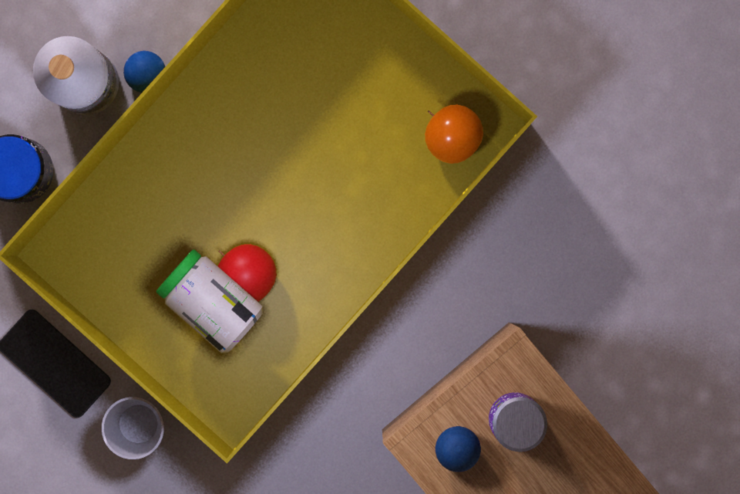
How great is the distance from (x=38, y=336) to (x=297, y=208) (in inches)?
15.30

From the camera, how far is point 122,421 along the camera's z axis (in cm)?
373.9

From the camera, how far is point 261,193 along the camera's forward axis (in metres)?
3.74

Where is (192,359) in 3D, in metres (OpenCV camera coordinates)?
(-0.240, 0.151, 3.740)

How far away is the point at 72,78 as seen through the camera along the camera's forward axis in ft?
11.36

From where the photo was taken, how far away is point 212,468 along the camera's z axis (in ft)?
12.28

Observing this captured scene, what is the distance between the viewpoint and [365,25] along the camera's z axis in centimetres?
374.1

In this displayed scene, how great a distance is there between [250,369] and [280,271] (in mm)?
138

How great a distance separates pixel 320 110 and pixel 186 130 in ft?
0.60

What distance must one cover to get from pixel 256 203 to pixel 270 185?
30mm

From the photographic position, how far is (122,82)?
374.4 cm

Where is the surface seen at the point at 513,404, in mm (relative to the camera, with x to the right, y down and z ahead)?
(173, 190, 3340)

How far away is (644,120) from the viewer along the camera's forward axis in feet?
12.28

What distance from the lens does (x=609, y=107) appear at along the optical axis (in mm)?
3744

